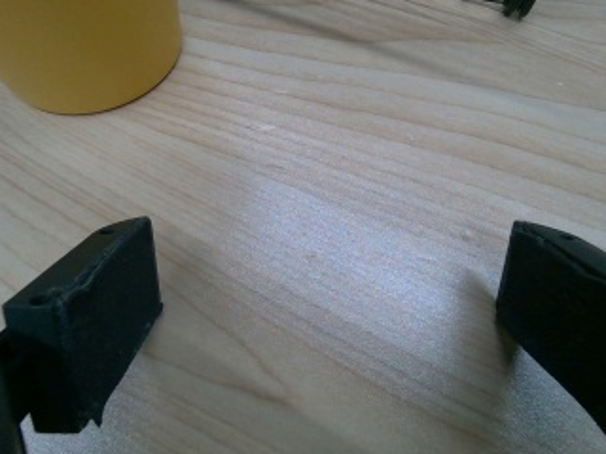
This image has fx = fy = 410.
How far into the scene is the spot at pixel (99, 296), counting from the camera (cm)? The camera is 6.5 cm from the spot at pixel (99, 296).
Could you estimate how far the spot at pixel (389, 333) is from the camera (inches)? Maybe 3.9 in.
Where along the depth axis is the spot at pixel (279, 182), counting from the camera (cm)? Depth: 11.7 cm.
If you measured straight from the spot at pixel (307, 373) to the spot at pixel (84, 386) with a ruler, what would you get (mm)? ~49 mm
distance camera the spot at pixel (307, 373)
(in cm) 9.4 cm, roughly.
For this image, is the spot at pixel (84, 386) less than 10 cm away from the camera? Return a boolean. True
